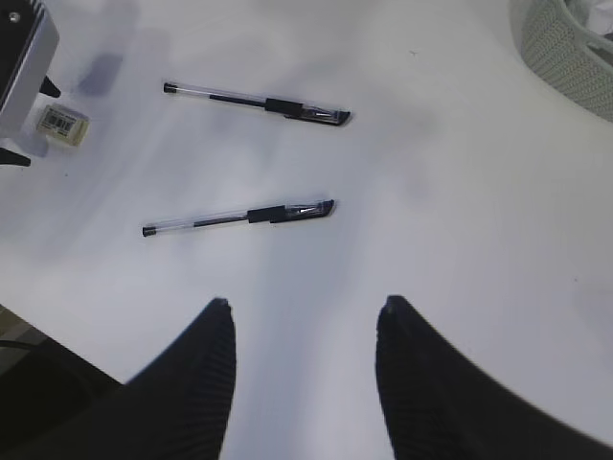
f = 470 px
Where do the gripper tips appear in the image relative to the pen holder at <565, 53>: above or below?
below

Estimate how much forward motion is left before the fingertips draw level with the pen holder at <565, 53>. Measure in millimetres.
229

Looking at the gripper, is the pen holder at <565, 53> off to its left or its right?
right

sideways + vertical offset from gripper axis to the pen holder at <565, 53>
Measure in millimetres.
right: 180, then up: 38

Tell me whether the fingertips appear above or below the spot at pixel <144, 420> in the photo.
above

